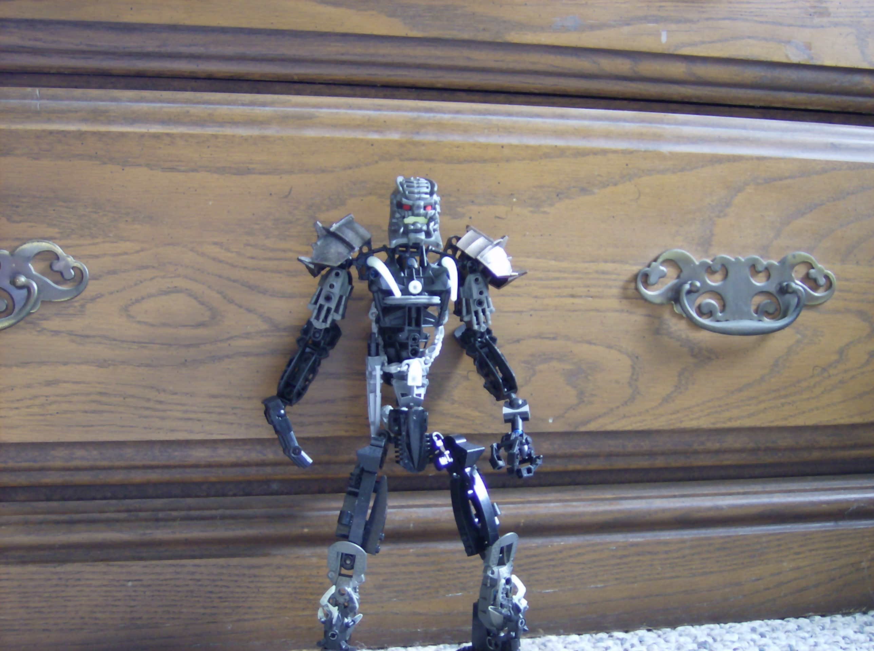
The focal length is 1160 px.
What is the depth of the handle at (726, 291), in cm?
83.0
